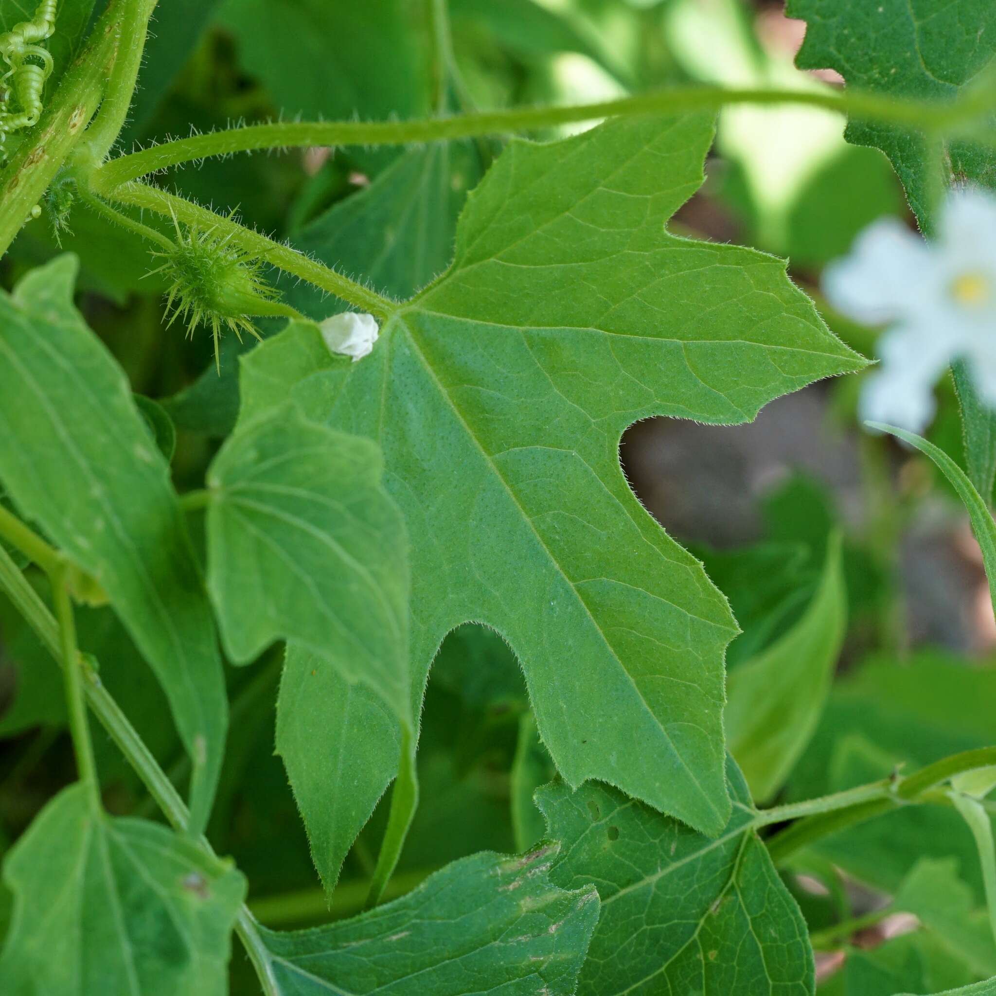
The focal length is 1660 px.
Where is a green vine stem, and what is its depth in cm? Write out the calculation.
Location: (254, 246)
Opposite edges: (101, 186), (395, 309)
Size in the image = √((395 − 101)² + (309 − 186)²) = 319 px
True size ≈ 4.1 cm
Depth = focal length × true size / size in the image = 1660 × 4.1 / 319 = 21.3 cm
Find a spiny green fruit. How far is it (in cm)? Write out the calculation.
Location: (216, 287)
Opposite edges: (168, 251), (298, 317)
Size in the image = √((298 − 168)² + (317 − 251)²) = 146 px
True size ≈ 1.9 cm
Depth = focal length × true size / size in the image = 1660 × 1.9 / 146 = 21.6 cm
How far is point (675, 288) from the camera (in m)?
0.225
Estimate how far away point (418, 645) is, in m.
0.225
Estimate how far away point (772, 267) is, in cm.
22.1
